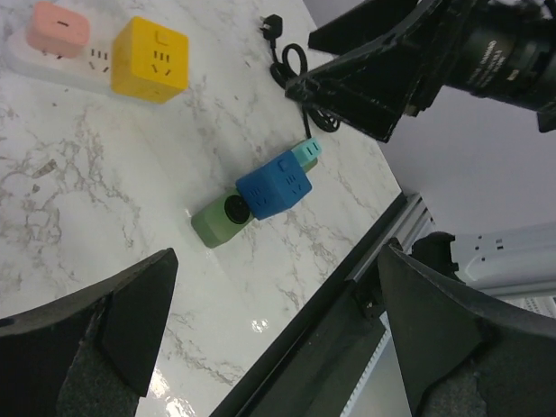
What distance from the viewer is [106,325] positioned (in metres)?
0.09

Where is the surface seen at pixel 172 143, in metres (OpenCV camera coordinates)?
(-0.130, -0.080, 0.435)

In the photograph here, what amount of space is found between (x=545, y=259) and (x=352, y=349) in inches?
11.43

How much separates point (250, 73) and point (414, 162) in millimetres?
472

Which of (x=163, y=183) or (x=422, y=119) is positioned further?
(x=422, y=119)

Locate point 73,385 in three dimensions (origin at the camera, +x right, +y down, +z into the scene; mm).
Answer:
(-44, 38, 75)

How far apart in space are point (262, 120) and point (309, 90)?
32.5cm

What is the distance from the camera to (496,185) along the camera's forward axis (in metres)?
0.76

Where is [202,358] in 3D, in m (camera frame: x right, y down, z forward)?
(-0.082, 0.164, 0.382)

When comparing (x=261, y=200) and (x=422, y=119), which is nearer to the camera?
(x=261, y=200)

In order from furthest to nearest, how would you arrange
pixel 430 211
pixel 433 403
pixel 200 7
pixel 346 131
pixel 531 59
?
pixel 430 211 → pixel 346 131 → pixel 200 7 → pixel 531 59 → pixel 433 403

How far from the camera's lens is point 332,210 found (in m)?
0.61

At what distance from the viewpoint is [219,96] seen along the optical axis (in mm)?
511

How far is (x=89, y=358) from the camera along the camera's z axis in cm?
8.1

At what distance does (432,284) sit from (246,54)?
562mm

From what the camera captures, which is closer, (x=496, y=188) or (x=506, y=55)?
(x=506, y=55)

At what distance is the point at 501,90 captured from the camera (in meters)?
0.23

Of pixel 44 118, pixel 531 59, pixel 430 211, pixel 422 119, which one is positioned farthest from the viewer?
pixel 430 211

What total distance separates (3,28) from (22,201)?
17.7cm

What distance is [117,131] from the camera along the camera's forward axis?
1.286 ft

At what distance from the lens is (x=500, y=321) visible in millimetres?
70

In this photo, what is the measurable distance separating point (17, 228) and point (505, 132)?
2.676 ft

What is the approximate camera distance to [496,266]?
486 millimetres
